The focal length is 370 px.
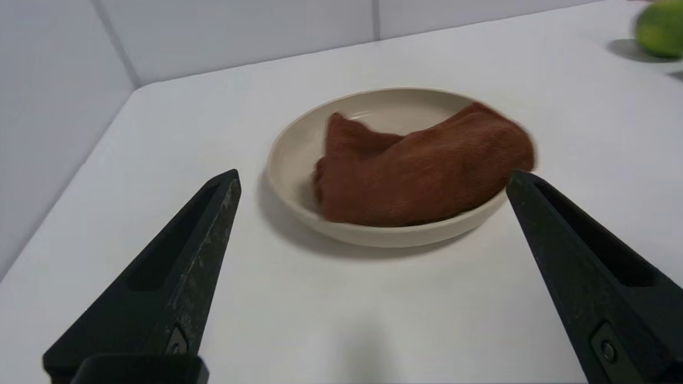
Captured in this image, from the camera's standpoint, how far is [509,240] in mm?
265

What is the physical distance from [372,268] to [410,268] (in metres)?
0.027

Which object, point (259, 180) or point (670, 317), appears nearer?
point (670, 317)

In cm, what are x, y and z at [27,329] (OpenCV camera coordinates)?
(-22.5, 9.8, 26.3)

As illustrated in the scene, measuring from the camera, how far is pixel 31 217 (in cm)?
33.9

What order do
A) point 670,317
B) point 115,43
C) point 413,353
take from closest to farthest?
point 670,317
point 413,353
point 115,43

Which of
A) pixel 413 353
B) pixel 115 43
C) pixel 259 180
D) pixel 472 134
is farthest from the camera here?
pixel 115 43

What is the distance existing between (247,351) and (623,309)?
0.210 m

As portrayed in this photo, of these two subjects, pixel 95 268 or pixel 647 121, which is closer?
pixel 95 268

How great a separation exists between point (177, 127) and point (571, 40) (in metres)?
0.530

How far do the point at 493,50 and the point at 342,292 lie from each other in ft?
1.376

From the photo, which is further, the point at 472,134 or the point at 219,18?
the point at 219,18

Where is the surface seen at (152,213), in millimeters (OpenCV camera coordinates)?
(-173, 20, 336)

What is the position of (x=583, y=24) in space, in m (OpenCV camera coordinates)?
(0.353, -0.244, 0.528)

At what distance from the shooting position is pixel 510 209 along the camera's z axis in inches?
11.11

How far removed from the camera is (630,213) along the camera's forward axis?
0.277 m

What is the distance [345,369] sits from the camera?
0.709 ft

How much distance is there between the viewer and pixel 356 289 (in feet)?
0.829

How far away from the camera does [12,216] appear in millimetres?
319

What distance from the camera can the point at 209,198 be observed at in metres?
0.104

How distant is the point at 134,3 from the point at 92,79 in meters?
0.128

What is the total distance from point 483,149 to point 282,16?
412 mm

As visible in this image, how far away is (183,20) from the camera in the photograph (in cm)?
51.8
